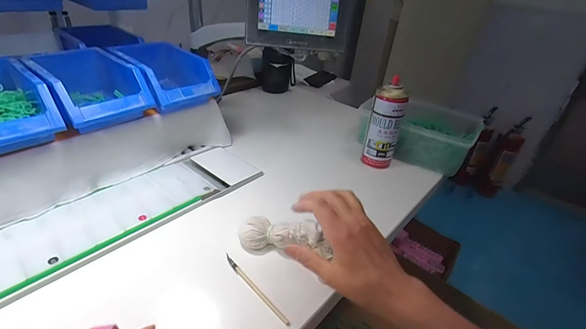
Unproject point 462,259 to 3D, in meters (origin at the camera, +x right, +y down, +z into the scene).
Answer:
(0.875, 0.489, 1.659)

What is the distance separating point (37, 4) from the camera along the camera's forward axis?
52.3 cm

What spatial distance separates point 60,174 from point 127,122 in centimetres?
12.1

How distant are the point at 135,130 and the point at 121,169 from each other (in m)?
0.070

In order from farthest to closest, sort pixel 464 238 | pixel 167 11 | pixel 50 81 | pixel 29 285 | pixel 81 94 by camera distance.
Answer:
1. pixel 464 238
2. pixel 167 11
3. pixel 81 94
4. pixel 50 81
5. pixel 29 285

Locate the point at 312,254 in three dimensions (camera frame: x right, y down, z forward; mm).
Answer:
(20, 93, 333)

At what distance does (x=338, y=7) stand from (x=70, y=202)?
0.577 metres

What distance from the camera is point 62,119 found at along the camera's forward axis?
0.440m

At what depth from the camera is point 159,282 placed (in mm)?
647

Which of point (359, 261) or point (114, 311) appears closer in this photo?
point (359, 261)

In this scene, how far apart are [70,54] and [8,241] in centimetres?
32.9

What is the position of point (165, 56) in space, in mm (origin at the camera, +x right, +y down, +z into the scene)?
(-273, -231, 687)

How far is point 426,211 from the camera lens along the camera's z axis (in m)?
1.679

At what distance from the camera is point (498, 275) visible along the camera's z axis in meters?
1.582

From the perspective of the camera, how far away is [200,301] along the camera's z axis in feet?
2.153

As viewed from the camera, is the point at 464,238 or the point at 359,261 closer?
the point at 359,261

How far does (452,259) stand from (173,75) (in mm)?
1329

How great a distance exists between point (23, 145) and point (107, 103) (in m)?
0.118

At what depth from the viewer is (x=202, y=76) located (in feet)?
2.005

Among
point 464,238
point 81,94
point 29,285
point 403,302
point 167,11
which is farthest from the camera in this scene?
point 464,238

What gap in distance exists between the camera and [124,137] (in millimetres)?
530

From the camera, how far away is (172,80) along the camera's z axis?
0.697 metres

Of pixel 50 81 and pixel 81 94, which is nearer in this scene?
pixel 50 81
